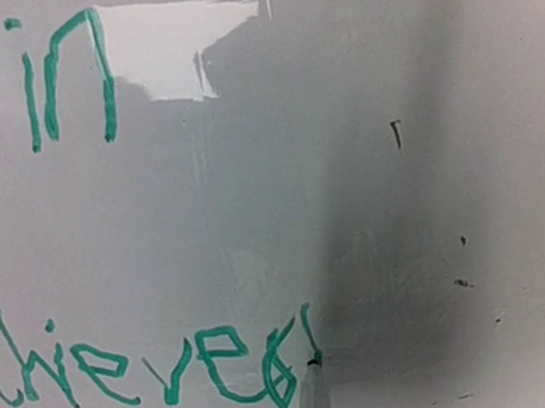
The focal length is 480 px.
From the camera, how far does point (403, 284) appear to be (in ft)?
0.434

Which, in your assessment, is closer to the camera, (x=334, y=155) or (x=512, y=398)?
(x=334, y=155)

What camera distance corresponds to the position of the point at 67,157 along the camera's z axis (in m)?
0.123

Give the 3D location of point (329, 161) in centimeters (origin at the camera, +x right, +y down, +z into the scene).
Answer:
(1.4, -1.1, 12.1)

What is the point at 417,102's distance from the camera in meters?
0.114

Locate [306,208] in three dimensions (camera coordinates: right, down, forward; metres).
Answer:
(0.009, 0.001, 0.126)

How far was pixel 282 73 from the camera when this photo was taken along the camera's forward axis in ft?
0.371

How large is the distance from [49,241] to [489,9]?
13.6cm

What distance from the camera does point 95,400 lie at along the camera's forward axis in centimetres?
15.5

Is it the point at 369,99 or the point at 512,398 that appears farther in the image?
the point at 512,398

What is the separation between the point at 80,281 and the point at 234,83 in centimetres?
7.5

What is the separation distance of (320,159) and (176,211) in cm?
4.1

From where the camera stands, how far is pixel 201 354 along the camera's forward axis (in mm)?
144

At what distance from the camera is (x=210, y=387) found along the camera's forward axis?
0.490ft

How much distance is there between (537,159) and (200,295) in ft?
0.337

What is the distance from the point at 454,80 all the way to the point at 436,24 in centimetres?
1.5

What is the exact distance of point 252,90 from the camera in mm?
115

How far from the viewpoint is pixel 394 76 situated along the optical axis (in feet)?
0.368

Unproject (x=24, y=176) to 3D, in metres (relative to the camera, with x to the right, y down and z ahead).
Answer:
(-0.071, -0.009, 0.125)
